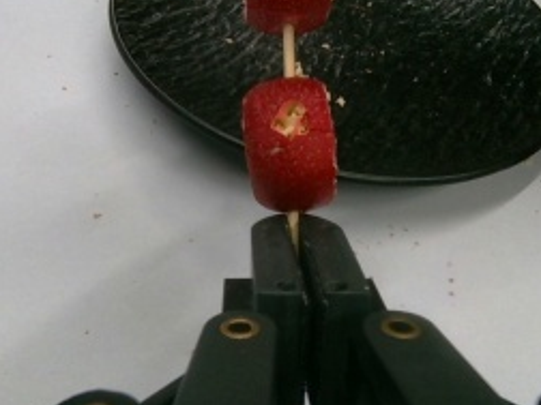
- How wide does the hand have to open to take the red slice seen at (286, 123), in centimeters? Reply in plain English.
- The span of the red slice seen at (286, 123) from edge to edge is 1.7 cm.
